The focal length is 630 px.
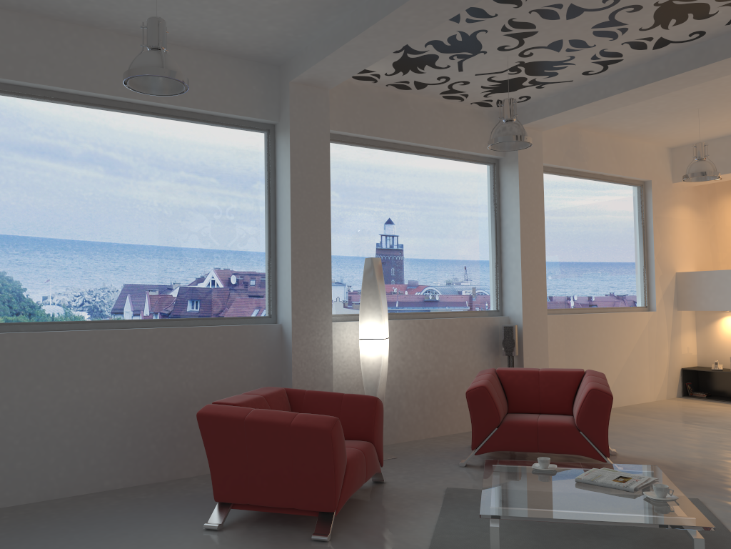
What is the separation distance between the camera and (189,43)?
514 cm

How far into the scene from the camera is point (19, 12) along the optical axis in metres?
4.57

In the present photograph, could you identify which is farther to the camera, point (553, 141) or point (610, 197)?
point (610, 197)

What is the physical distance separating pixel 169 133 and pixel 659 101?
202 inches

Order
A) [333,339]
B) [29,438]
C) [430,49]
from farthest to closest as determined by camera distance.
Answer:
[333,339]
[430,49]
[29,438]

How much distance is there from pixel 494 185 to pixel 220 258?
133 inches

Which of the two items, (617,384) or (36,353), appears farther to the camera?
(617,384)

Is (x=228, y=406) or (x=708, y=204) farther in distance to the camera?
(x=708, y=204)

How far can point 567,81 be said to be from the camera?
6189 mm

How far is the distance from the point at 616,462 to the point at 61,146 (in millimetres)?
5129

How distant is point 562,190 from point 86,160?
5.50 m

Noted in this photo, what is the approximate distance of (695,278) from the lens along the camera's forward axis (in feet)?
28.5

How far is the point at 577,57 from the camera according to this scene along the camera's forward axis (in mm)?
5571

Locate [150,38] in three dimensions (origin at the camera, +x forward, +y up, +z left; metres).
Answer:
(3.80, 1.42, 1.29)

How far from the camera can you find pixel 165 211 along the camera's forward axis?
5.20 meters

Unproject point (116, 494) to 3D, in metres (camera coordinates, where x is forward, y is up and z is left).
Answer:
(4.64, -1.61, 1.83)

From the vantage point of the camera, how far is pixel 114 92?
16.1ft

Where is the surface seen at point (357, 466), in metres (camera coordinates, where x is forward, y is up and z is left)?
(4.08, -1.24, 0.05)

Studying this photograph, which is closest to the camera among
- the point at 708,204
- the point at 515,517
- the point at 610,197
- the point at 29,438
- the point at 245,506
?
the point at 515,517

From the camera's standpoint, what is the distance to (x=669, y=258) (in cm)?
884

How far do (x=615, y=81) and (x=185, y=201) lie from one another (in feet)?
13.5

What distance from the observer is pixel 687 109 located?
7162mm

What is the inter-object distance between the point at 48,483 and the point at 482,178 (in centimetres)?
515
